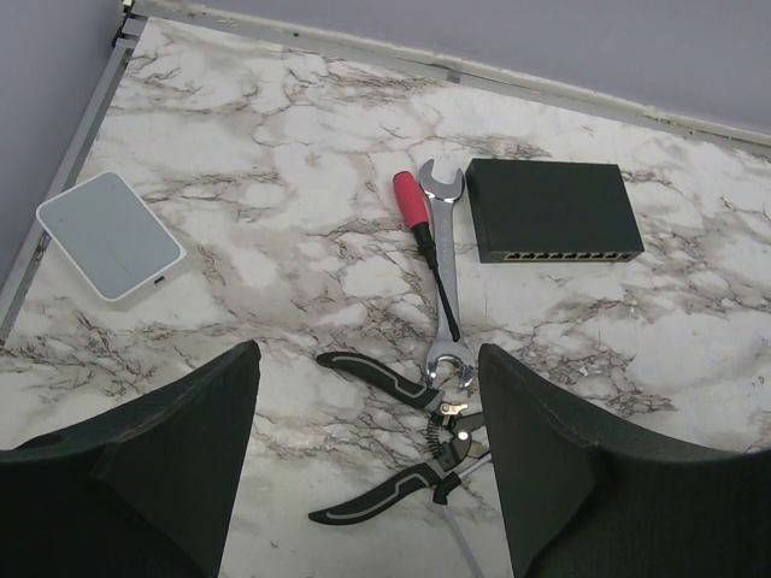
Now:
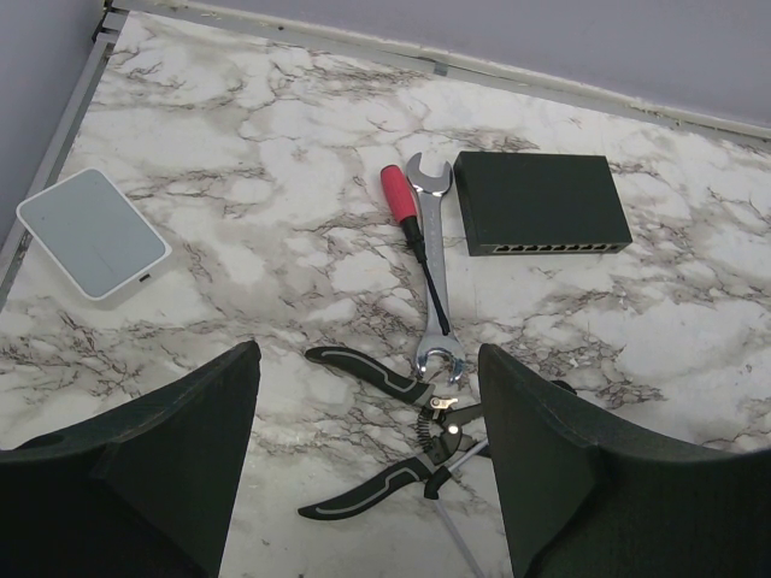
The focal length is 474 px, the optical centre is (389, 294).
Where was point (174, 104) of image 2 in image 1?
[190, 108]
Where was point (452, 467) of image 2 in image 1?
[462, 474]
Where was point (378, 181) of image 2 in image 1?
[391, 187]
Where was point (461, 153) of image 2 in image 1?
[474, 160]
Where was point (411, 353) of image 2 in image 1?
[421, 359]
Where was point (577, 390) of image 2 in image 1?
[587, 399]
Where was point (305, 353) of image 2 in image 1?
[316, 357]
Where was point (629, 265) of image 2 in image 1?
[641, 274]
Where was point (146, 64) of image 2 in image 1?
[164, 69]
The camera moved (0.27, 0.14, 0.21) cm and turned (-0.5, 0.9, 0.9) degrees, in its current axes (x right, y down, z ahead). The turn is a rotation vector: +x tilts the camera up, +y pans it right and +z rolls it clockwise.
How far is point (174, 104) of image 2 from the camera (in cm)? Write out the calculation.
In image 1: (190, 108)
Lens distortion: small
Without the rotation = (190, 108) rotated by (0.5, -0.9, -0.9) degrees = (178, 105)
Disparity in x = 178 − 174 = 4 px, too small to triangulate
Estimated depth ≈ 43.7 cm
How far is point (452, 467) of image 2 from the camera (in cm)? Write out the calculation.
In image 1: (462, 474)
Lens distortion: small
Without the rotation = (462, 474) rotated by (0.5, -0.9, -0.9) degrees = (457, 468)
Disparity in x = 457 − 452 = 5 px, too small to triangulate
Estimated depth ≈ 35.6 cm
